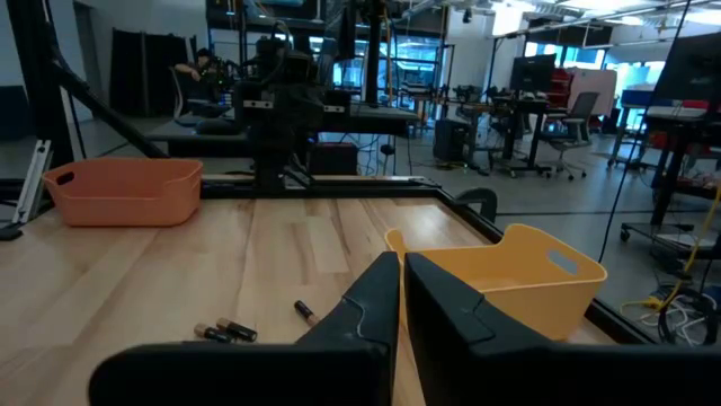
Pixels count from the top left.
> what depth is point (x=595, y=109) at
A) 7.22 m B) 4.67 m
B
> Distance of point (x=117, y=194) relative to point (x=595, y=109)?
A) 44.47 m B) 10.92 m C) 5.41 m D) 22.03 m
C
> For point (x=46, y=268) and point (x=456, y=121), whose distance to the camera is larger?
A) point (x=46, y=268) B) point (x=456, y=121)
B
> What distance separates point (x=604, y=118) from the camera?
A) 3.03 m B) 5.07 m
B
